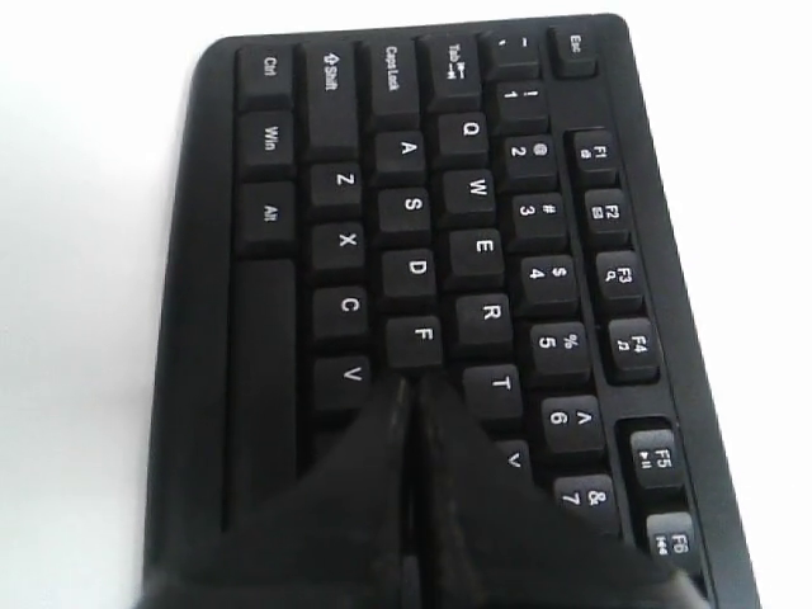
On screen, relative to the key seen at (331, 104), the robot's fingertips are lower.
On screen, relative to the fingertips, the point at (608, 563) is lower.
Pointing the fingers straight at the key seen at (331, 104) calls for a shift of 0.02 m to the left and 0.06 m up.
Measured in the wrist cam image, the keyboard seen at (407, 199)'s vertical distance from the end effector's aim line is 0.03 m up.
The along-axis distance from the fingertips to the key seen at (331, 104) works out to 0.09 m.
